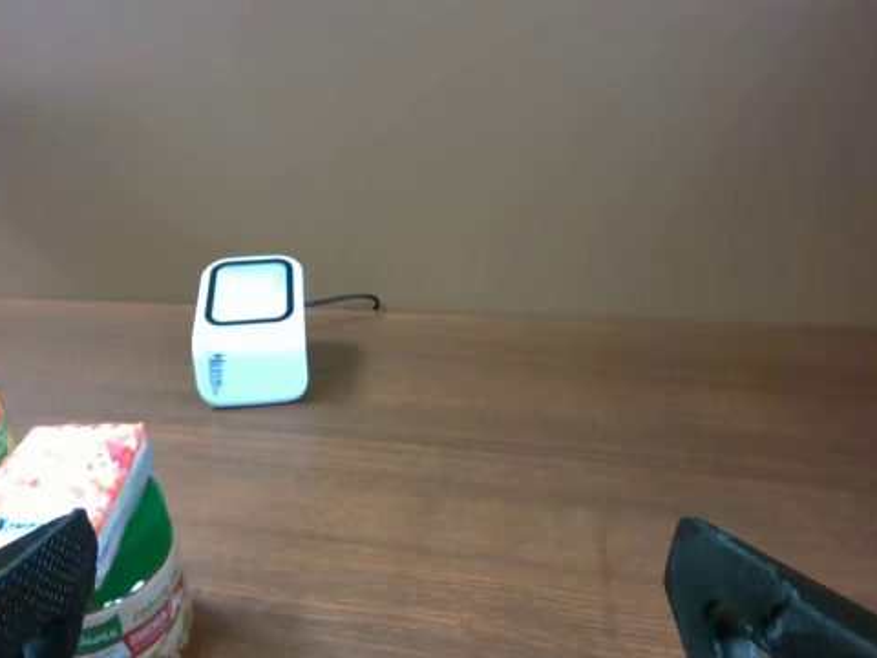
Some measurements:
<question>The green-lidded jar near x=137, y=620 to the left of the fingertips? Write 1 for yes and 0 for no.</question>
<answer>1</answer>
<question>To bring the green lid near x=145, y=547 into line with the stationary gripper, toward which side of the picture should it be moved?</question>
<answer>right</answer>
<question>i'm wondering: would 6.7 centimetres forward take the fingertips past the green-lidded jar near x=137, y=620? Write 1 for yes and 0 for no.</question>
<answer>0</answer>
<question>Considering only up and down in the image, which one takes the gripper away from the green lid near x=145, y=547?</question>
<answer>up</answer>
